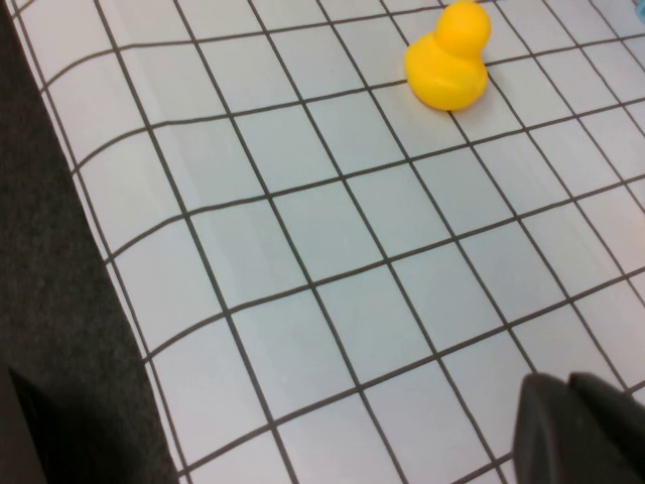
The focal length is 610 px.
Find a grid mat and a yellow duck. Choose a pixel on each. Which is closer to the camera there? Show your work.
Grid mat: pixel (302, 252), depth ≈ 26.2 cm
Yellow duck: pixel (447, 62), depth ≈ 31.3 cm
Depths: 26.2 < 31.3
Closer: grid mat
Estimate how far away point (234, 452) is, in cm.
21.9
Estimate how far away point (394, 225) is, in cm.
28.2
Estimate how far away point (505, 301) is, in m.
0.278
